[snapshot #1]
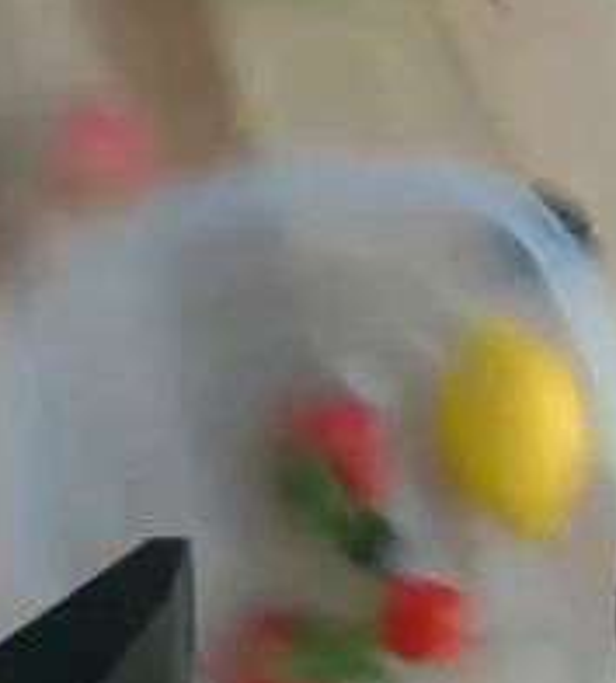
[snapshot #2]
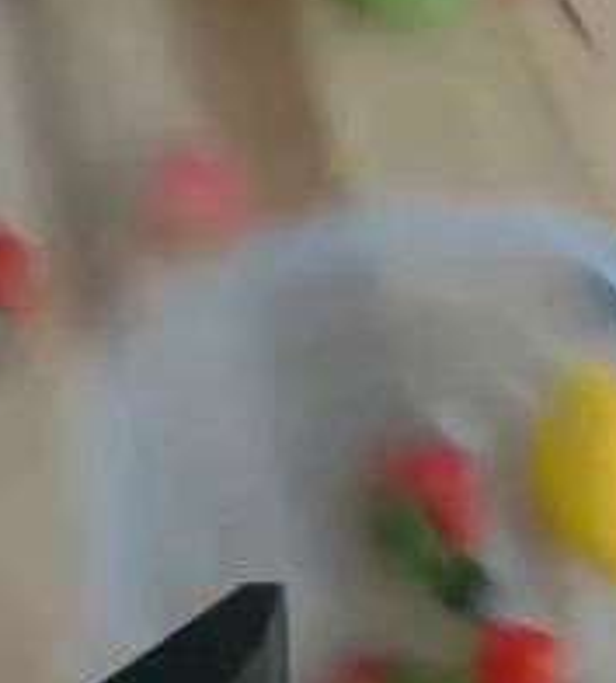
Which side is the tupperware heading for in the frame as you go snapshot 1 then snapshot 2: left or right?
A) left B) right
B
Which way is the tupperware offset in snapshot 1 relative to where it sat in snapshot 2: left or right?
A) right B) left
B
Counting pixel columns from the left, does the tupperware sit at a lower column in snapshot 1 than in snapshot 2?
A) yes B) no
A
